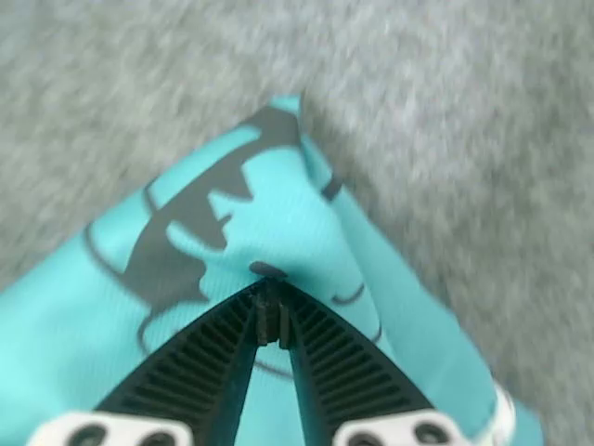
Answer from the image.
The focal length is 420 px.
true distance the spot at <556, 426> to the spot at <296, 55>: 6.6 inches
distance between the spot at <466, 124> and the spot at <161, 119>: 3.7 inches
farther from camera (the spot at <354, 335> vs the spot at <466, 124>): The spot at <466, 124>
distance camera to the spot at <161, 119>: 4.9 inches
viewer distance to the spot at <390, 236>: 5.5 inches
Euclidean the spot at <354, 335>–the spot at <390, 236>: 1.8 inches
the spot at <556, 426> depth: 6.5 inches
